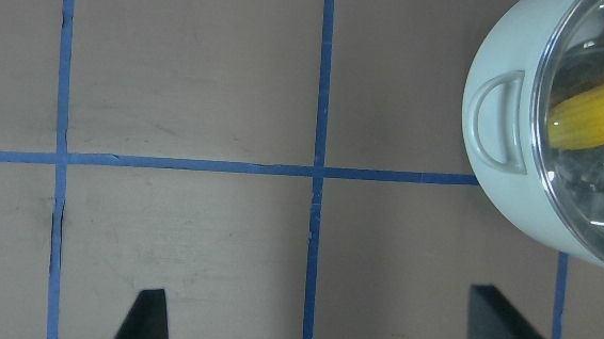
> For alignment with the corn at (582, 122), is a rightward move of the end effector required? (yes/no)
Yes
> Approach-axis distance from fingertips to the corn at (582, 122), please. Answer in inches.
9.0 inches
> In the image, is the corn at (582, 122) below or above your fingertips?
Above
